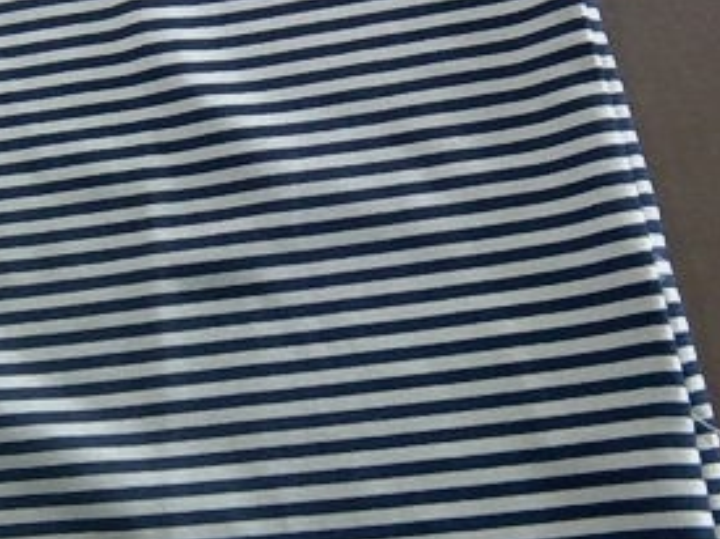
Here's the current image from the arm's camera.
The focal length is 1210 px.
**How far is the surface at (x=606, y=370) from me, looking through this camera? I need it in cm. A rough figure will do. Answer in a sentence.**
The surface at (x=606, y=370) appears at a camera distance of 27 centimeters.

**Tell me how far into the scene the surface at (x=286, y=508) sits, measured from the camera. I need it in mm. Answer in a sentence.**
The distance from the camera to the surface at (x=286, y=508) is 275 millimeters.

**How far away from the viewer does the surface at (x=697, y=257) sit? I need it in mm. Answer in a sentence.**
In camera coordinates, the surface at (x=697, y=257) has a depth of 276 millimeters.

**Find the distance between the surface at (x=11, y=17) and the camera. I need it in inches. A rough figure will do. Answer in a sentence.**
Relative to the camera, the surface at (x=11, y=17) sits at a depth of 13 inches.

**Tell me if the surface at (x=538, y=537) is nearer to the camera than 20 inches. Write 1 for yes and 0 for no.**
1

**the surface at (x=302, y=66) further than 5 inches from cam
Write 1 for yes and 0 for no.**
1

